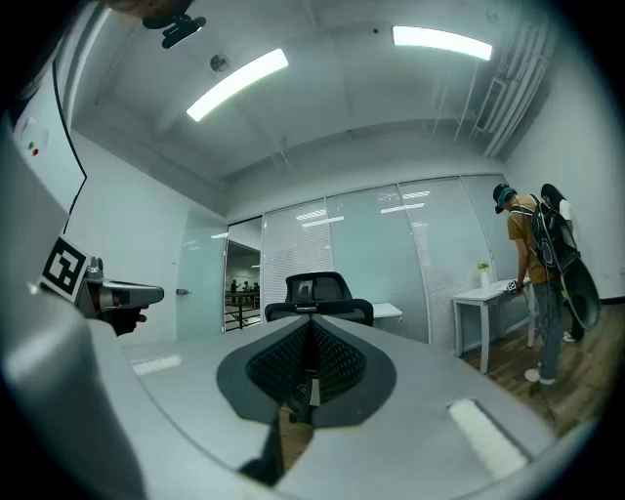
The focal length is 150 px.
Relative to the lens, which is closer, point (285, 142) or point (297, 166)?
point (285, 142)

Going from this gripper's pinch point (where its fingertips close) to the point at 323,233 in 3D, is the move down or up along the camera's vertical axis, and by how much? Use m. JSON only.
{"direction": "up", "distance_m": 0.229}

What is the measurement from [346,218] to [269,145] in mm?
1810

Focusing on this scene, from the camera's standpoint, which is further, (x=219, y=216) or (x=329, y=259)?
(x=219, y=216)

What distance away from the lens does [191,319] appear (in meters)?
1.694

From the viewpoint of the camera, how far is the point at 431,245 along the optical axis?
59.84 inches

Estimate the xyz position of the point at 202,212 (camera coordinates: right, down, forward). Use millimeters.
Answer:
(-1896, -589, 2160)

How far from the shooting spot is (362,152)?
211.1 centimetres

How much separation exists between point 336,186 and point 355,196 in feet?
1.165

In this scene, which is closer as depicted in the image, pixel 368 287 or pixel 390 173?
pixel 368 287

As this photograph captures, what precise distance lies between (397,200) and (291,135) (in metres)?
1.915

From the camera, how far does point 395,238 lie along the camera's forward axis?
66.60 inches

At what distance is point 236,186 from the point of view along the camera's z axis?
288.8 cm

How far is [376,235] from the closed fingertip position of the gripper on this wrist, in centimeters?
186.6

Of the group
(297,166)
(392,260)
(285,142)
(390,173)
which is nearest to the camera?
(392,260)

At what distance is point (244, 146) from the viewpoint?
214.2 centimetres

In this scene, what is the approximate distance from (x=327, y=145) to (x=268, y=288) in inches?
104.45

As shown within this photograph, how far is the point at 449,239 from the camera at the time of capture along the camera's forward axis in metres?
1.448

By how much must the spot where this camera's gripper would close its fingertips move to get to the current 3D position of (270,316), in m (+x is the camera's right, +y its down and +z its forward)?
(-0.210, 0.303, 0.583)

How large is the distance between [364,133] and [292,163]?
1.419 meters

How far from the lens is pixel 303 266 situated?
6.554ft

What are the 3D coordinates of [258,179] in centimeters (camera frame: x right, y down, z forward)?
(-109.0, -134.9, 269.9)

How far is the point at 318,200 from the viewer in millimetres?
2166

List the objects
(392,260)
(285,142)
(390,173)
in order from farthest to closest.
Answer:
(285,142)
(390,173)
(392,260)

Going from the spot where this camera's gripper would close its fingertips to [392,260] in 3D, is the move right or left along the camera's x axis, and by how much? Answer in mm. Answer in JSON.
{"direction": "right", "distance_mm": 961}

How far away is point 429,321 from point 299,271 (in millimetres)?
1746

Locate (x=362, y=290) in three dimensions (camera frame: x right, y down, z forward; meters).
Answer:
(0.600, 0.528, 1.682)
